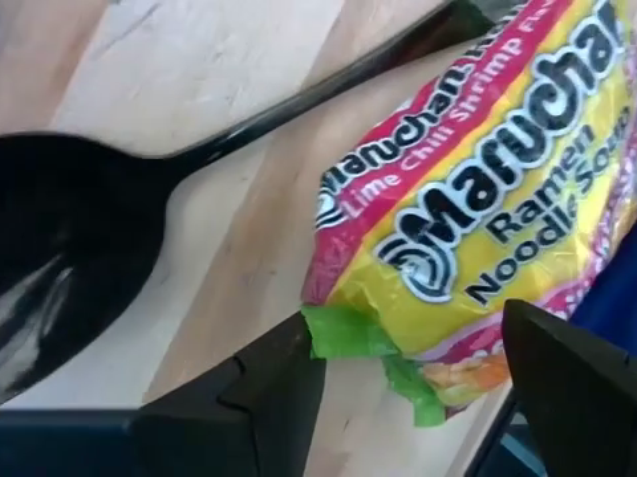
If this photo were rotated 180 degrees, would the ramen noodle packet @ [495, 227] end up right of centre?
No
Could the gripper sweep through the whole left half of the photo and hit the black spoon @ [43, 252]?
Yes
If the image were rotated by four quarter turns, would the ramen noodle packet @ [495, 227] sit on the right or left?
Right
